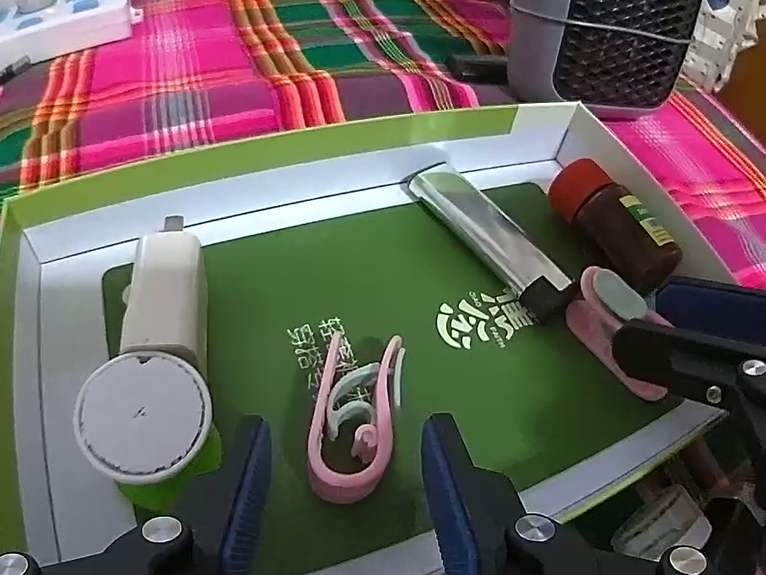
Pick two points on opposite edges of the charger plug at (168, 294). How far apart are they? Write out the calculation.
True span ~ 2.2 cm
Endpoints: (128, 291), (206, 297)
Span in pixels = sqrt((206 - 128)**2 + (297 - 291)**2) = 78 px
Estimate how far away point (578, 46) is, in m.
0.219
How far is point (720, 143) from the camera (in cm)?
28.3
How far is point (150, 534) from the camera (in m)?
0.074
